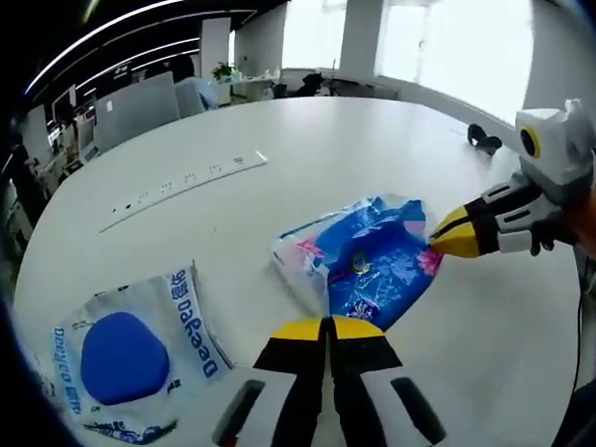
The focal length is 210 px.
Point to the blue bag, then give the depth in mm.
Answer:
[364,262], 147 mm

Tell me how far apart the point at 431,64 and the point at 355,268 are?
94.66 inches

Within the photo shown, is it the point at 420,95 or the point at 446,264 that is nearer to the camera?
the point at 446,264

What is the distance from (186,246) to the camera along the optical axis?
0.193 metres

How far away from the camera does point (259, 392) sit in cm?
5.3

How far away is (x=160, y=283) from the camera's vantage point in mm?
146

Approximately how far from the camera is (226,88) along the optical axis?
3968 mm

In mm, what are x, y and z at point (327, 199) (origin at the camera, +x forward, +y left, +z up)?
(249, -35, 29)

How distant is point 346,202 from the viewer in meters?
0.245

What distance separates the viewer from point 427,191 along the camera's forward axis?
0.272 metres

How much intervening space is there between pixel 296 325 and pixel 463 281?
174mm

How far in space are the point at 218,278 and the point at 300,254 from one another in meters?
0.077

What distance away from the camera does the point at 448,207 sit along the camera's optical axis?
0.805 ft

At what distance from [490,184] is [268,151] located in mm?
486

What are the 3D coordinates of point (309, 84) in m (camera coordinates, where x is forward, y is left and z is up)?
(1.960, -0.087, 1.535)

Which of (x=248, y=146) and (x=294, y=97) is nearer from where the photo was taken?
(x=248, y=146)

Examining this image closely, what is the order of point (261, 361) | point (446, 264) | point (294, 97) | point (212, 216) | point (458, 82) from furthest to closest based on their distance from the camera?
point (294, 97) → point (458, 82) → point (212, 216) → point (446, 264) → point (261, 361)

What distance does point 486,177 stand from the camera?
345 mm
